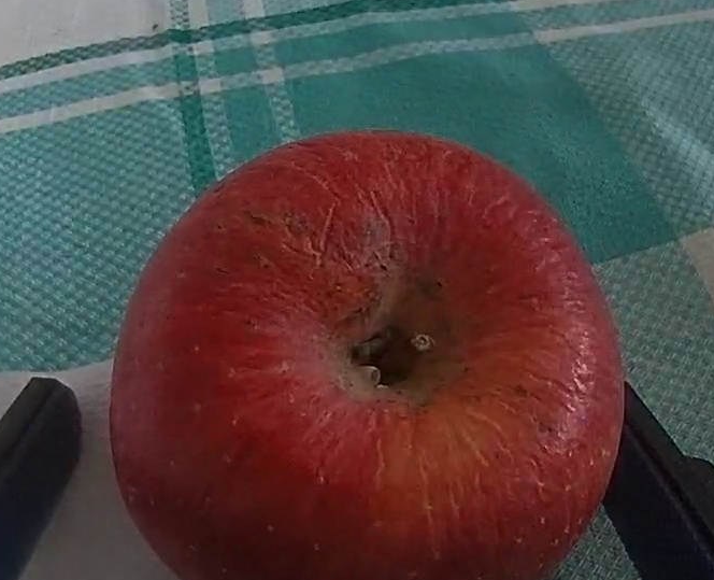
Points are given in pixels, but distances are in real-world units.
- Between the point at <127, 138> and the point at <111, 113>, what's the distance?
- ~0.011 m.
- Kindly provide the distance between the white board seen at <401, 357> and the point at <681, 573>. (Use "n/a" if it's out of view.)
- n/a
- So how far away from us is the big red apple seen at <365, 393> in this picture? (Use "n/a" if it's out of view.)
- ~0.076 m.
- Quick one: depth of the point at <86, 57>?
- ~0.168 m.
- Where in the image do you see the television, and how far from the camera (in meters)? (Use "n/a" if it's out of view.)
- n/a
